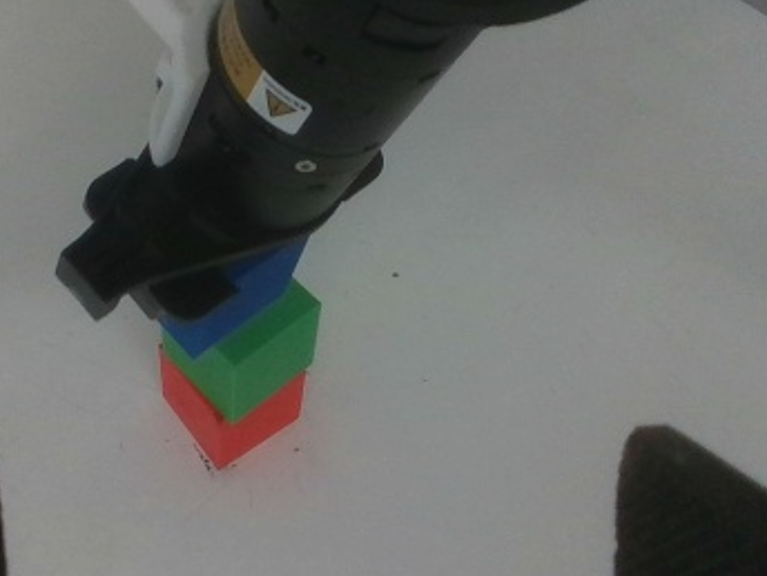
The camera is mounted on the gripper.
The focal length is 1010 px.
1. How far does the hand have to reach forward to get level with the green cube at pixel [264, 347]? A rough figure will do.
27 cm
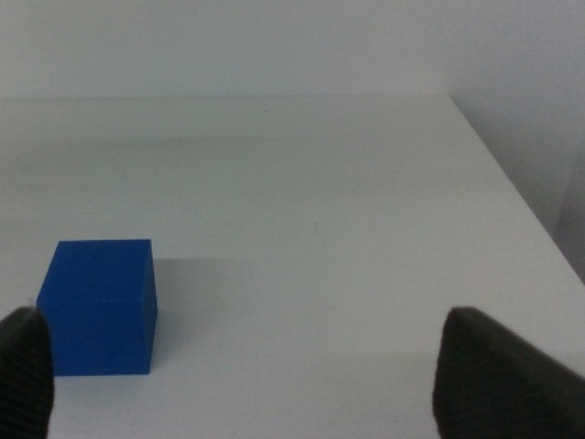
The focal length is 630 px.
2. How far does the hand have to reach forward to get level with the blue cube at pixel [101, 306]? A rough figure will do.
15 cm
